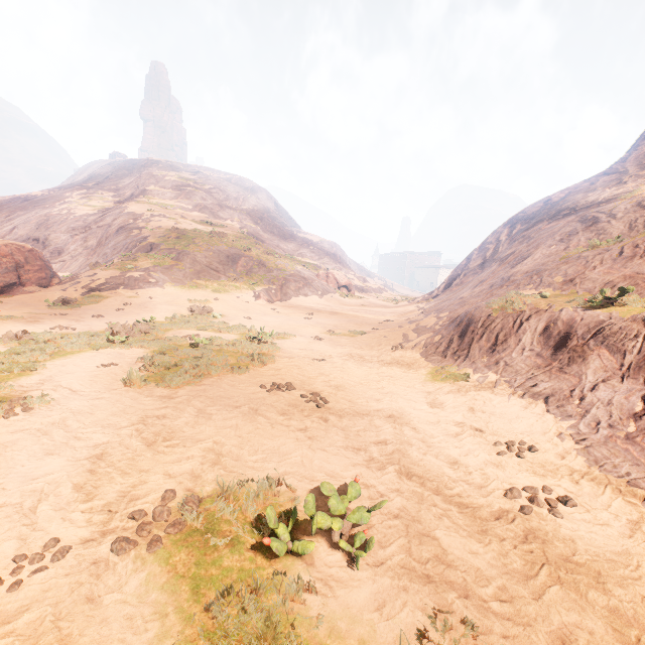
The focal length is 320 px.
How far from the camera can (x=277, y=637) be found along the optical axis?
2.33 meters

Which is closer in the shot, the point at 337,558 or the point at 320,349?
the point at 337,558

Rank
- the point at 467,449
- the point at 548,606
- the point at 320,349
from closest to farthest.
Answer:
the point at 548,606 → the point at 467,449 → the point at 320,349

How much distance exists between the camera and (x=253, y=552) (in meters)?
3.15

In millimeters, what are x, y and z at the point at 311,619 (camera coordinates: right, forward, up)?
(-84, 2572, -2367)

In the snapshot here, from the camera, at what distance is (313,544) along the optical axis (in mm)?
3047

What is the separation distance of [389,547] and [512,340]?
716 cm

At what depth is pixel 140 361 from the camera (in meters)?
8.83

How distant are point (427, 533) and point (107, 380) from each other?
729cm

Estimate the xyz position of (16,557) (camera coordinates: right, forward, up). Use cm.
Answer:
(-272, 287, -210)

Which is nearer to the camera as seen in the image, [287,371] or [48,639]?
[48,639]

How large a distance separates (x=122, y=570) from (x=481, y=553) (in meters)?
3.44

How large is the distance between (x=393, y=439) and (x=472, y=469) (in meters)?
1.28

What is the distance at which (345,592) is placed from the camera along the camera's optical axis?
9.21 ft

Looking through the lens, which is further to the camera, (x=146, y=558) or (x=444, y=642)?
(x=146, y=558)

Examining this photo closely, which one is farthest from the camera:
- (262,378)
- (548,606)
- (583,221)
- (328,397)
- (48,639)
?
(583,221)

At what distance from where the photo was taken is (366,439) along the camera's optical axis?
5.50 metres

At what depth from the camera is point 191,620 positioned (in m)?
2.48

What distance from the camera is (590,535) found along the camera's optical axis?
3.64 m

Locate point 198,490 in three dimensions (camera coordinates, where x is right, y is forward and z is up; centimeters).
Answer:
(-153, 396, -206)

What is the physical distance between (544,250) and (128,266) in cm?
2598

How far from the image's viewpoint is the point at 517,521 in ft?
12.5

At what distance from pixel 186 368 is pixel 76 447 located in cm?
376
